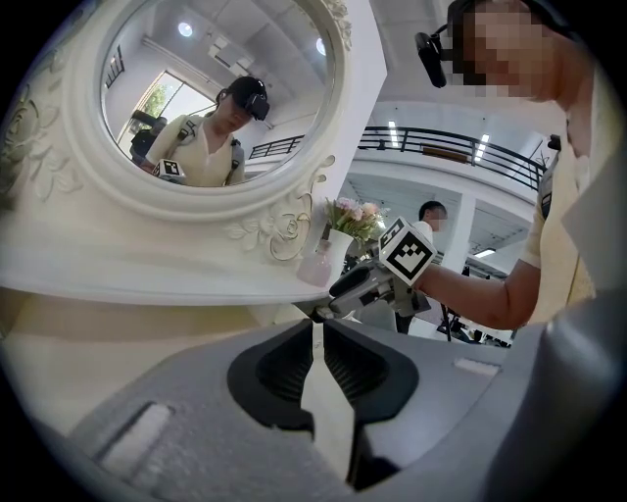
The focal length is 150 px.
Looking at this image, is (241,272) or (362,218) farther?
(362,218)

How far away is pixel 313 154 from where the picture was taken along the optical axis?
31.1 centimetres

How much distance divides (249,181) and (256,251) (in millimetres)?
139

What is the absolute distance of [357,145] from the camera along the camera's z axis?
21.04 inches

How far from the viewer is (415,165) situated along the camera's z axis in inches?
73.66

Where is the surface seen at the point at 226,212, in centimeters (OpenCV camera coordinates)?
(-14.3, -5.6, 21.5)

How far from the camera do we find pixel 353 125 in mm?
445

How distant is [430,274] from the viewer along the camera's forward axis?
0.203 metres

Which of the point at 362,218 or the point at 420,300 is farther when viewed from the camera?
the point at 362,218

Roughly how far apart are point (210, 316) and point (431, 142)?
3574mm

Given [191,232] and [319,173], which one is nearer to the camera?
[191,232]

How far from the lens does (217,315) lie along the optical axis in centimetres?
22.1

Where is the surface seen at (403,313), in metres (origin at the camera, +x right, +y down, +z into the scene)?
(0.155, 0.117, 0.227)

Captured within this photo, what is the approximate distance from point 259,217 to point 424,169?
2.614 m

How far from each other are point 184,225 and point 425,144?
3.420 meters

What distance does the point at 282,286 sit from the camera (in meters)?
0.254

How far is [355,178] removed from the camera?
110.90 inches

